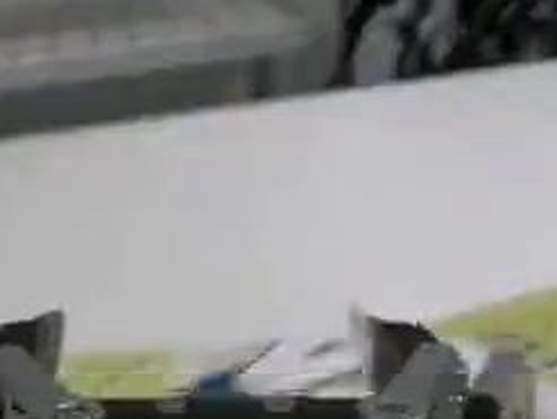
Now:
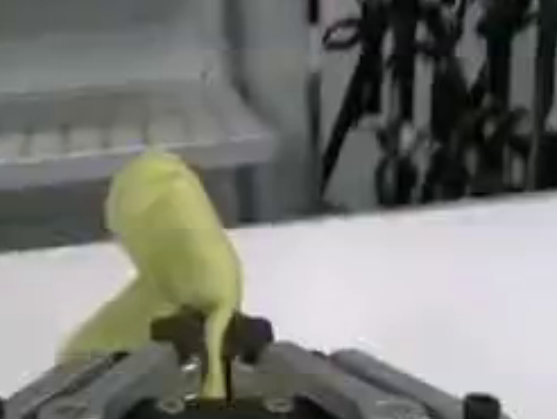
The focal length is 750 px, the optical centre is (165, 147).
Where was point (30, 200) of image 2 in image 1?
[50, 104]
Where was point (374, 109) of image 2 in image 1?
[390, 0]
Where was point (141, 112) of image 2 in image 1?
[158, 9]
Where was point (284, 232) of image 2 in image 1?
[338, 105]
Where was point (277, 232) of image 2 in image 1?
[331, 106]
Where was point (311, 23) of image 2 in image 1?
out of view
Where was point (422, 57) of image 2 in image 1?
out of view
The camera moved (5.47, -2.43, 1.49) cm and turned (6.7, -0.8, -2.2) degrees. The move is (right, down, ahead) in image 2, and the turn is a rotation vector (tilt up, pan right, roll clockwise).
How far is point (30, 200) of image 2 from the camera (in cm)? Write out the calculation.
Match in image 1: (50, 104)
Lens distortion: small
Without the rotation = (50, 104) rotated by (-6.7, 0.8, 2.2) degrees = (61, 188)
Shift in x = 61 − 30 = 31 px
Pixels from centre = 61 − 165 = -104 px
Depth = (focal length × move right − pixels from centre × move ahead) ÷ shift = (750 × 5.47 − (-104) × 1.49) ÷ 31 = (4102.5 − (-154.96)) ÷ 31 = 4257.46 ÷ 31 = 137.3 cm
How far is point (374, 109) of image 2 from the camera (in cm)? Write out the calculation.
Match in image 1: (390, 0)
Lens distortion: small
Without the rotation = (390, 0) rotated by (-6.7, 0.8, 2.2) degrees = (402, 98)
Shift in x = 402 − 374 = 28 px
Pixels from centre = 402 − 165 = 237 px
Depth = (focal length × move right − pixels from centre × move ahead) ÷ shift = (750 × 5.47 − 237 × 1.49) ÷ 28 = (4102.5 − 353.13) ÷ 28 = 3749.37 ÷ 28 = 133.9 cm
